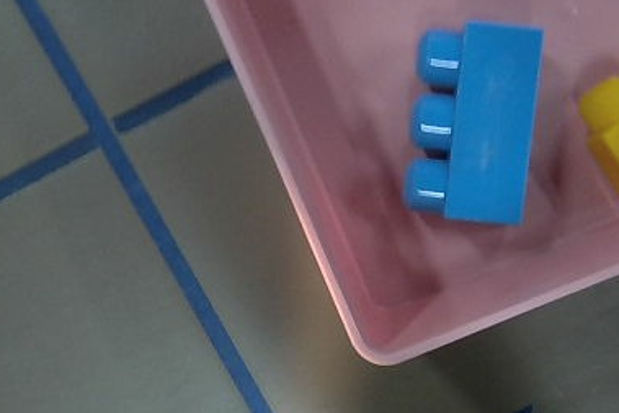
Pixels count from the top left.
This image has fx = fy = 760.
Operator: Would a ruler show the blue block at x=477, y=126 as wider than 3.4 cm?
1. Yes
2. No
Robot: 1.
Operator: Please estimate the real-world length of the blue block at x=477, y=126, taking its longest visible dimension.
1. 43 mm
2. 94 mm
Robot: 2.
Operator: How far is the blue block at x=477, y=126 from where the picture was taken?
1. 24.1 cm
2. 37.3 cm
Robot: 2.
